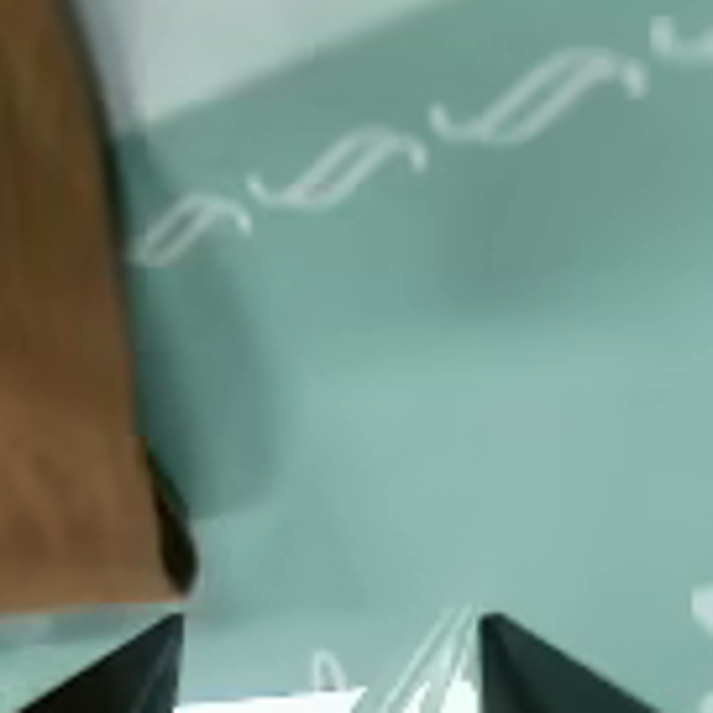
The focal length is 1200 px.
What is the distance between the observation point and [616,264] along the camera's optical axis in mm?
185

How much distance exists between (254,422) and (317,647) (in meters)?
0.05

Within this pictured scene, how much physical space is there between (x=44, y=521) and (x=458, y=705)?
9.5cm

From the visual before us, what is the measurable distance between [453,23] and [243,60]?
0.04 m

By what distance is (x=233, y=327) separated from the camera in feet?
0.73

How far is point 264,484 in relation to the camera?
9.31 inches

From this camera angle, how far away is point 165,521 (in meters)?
0.25

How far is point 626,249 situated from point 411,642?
0.10m

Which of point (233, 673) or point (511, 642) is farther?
point (233, 673)

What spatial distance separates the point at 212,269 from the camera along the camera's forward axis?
8.69 inches

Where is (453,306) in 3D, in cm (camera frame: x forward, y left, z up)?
(20.2, -1.6, 0.8)

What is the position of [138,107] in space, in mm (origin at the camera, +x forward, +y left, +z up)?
(213, 38, 44)

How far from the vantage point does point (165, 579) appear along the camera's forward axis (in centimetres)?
25.1

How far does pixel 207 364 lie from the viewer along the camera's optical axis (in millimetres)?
230

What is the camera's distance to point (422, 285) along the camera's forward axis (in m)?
0.20

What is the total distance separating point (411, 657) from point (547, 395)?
70 mm

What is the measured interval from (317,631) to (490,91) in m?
0.12

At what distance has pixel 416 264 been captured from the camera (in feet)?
0.66

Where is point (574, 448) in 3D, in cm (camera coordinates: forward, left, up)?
(20.3, -3.7, -1.6)
